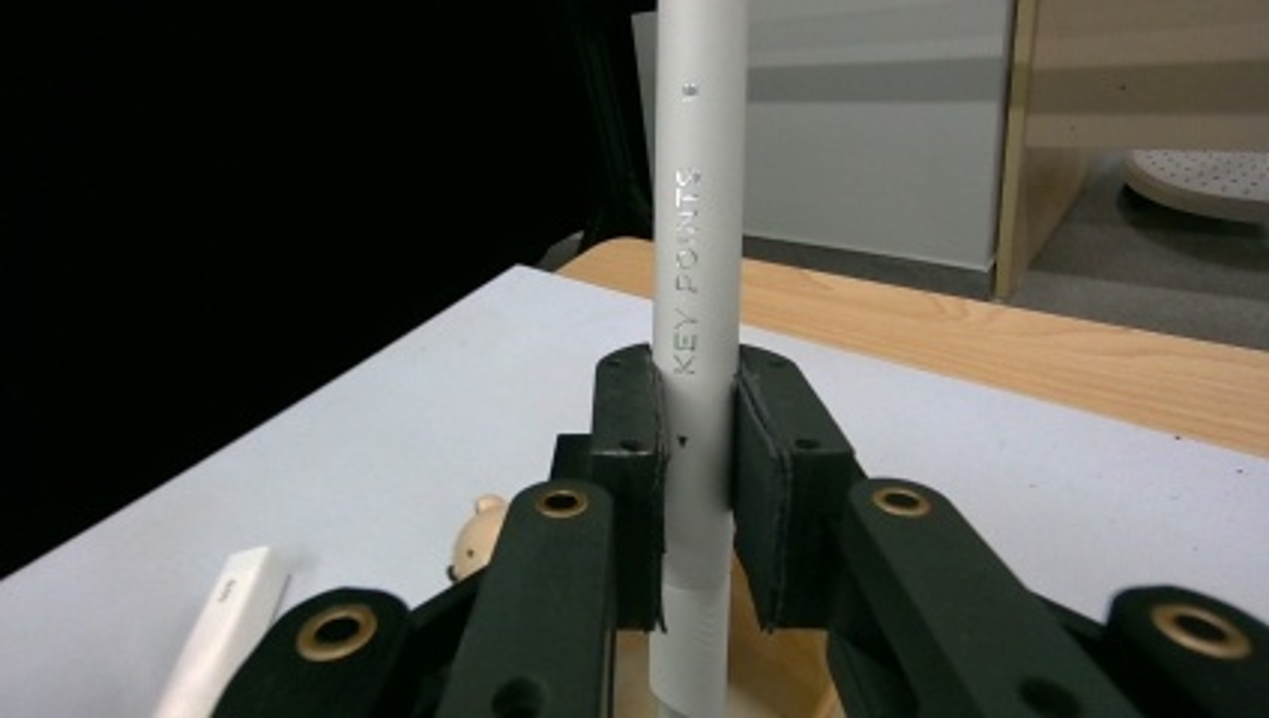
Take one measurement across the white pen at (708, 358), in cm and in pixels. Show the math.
Actual size ~ 1.2 cm
Opposite edges: (655, 357), (739, 359)
Apparent size = sqrt((739 - 655)**2 + (359 - 357)**2) = 84 px
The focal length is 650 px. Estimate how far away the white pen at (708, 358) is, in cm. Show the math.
Distance = focal length * actual size / apparent size = 650 * 1.2 / 84 = 9.3 cm
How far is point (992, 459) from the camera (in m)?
0.249
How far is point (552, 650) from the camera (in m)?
0.050
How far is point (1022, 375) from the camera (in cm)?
31.2
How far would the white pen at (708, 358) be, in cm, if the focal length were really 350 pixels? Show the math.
Distance = focal length * actual size / apparent size = 350 * 1.2 / 84 = 5.0 cm
